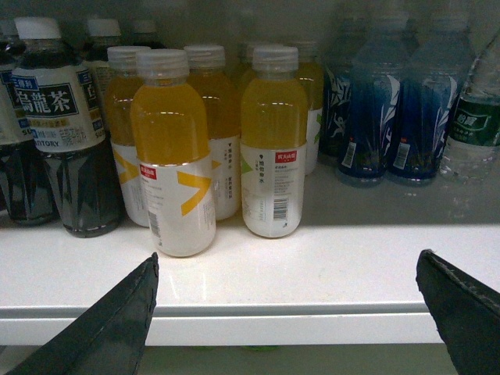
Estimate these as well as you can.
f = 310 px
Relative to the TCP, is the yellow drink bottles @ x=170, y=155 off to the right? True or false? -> False.
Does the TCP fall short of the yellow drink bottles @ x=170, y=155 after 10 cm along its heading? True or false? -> True.
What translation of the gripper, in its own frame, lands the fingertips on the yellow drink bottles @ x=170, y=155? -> Left 8.2 cm, down 3.1 cm, forward 16.0 cm.
